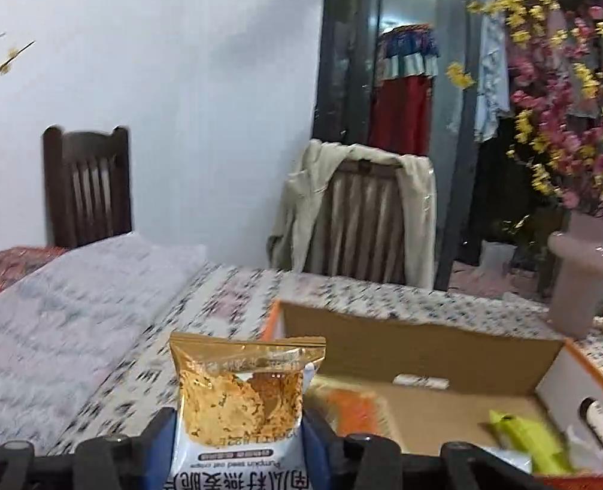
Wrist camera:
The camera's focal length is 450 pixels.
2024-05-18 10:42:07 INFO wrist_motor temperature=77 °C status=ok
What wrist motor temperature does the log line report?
77 °C
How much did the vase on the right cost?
Can't tell from the photo.
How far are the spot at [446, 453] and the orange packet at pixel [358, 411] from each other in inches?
Approximately 10.3 inches.
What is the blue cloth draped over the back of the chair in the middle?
The cloth over that chair is cream or beige, not blue.
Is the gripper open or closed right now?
It is closed around a snack packet.
